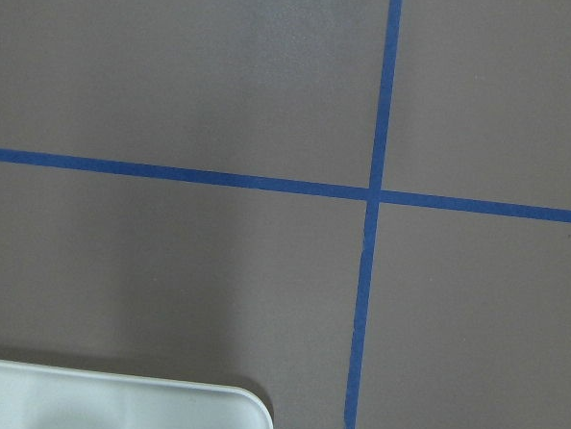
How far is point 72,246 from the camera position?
0.352 meters

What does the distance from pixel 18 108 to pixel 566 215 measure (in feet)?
1.476

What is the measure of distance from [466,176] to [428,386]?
0.572 ft

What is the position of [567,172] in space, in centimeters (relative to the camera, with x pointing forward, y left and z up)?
(36.2, -23.2, 3.4)

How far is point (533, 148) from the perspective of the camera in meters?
0.361

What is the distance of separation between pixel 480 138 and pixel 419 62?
0.261 ft

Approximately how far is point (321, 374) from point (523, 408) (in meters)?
0.170

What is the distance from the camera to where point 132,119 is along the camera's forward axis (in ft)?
1.153

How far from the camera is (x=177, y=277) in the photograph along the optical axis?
355 mm

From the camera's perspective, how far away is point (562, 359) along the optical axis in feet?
1.198

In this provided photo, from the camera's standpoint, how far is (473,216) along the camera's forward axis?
0.361 m

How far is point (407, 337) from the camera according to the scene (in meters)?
0.362

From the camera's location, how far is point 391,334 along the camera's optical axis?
361 mm

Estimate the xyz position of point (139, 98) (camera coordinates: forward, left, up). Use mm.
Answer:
(351, 115, 92)

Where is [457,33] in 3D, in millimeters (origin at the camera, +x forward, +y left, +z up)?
(357, -139, 147)

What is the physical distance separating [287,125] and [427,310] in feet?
0.617

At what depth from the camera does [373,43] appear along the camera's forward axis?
1.167ft
